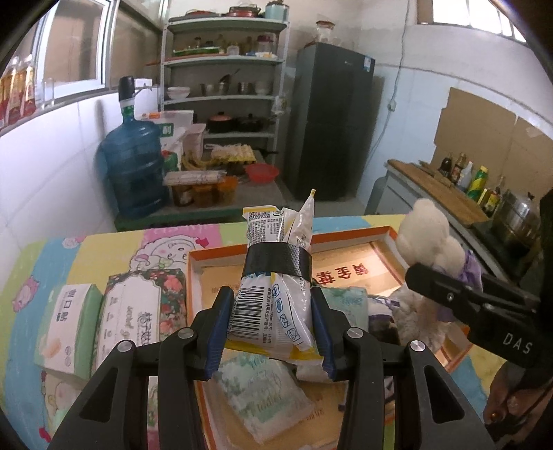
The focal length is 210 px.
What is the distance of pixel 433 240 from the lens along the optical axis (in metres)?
0.114

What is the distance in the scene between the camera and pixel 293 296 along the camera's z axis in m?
0.101

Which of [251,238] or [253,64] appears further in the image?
[253,64]

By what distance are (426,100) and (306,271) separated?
178.2 centimetres

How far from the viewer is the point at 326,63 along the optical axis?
3.961ft

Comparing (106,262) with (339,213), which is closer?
(106,262)

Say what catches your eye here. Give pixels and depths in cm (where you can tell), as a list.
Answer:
- pale green tissue pack [262,391]: 12.6 cm
- crinkly plastic packet [272,297]: 10.0 cm
- cartoon-print counter [52,262]
- orange-rimmed box [349,237]: 29.0 cm

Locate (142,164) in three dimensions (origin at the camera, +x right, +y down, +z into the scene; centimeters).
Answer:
(-51.9, -28.8, 70.2)

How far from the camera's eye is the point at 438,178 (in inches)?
35.69

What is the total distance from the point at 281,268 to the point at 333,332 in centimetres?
4.4

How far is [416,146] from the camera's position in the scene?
1.272m

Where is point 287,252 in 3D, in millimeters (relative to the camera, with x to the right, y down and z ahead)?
(8, 9, 116)

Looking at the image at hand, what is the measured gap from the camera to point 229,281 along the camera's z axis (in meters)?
0.237

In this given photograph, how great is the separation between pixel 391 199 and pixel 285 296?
1.164 meters

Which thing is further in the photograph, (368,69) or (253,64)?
(253,64)

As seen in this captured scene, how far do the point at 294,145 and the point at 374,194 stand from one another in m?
0.843

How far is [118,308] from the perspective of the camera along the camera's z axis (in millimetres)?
133

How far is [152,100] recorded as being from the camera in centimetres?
115.7
